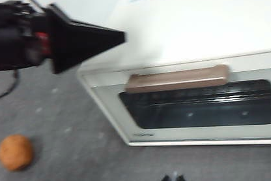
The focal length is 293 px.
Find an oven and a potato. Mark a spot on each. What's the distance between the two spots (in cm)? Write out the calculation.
Oven: pixel (223, 67), depth ≈ 35.2 cm
Potato: pixel (16, 151), depth ≈ 59.0 cm
Gap in the image plane ≈ 39.5 cm
Depth gap = 59.0 - 35.2 = 23.8 cm
Total distance = sqrt(gap in the image plane^2 + depth gap^2) = sqrt(39.5^2 + 23.8^2) = 46.1 cm
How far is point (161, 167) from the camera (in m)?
0.518
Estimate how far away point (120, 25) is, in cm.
47.2
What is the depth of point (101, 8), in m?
0.814
